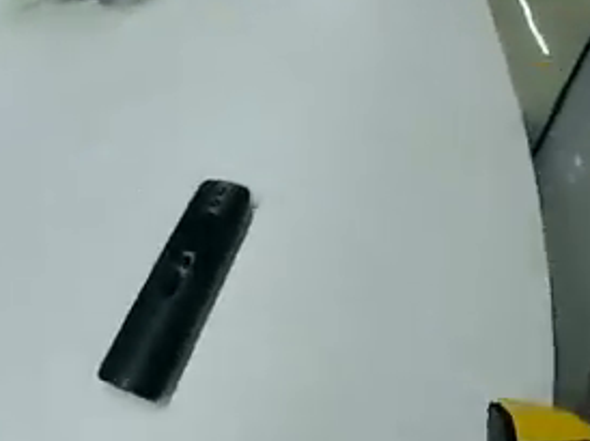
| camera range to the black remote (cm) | 24.5 |
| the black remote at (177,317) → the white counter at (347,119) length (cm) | 20.9 |
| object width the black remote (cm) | 4.1 |
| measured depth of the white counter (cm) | 36.0 |
